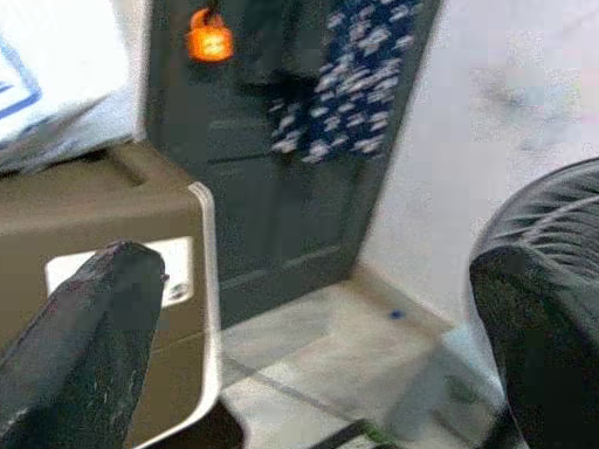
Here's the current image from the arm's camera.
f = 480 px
Which of the spot at [350, 41] and the spot at [528, 216] is at the front, depth-wise? Tell me briefly.
The spot at [528, 216] is closer to the camera.

Which of the spot at [497, 258] and the spot at [165, 356] is at the front, depth-wise? Tell me briefly.
The spot at [497, 258] is closer to the camera.

Which of the spot at [191, 35] and the spot at [247, 117] is at the front, depth-wise? Tell me briefly.
The spot at [191, 35] is closer to the camera.

What's the distance from my viewpoint to the spot at [122, 89]? Tell me briefly.
Close to 37.9 cm.

How long would a straight line from the spot at [122, 89] to the spot at [528, 216] be? Tell me briefly.
Just about 39.0 cm.

Estimate the real-world distance between the spot at [497, 258] and the spot at [350, 41]. Tell me briefly.
Looks like 91.7 cm.

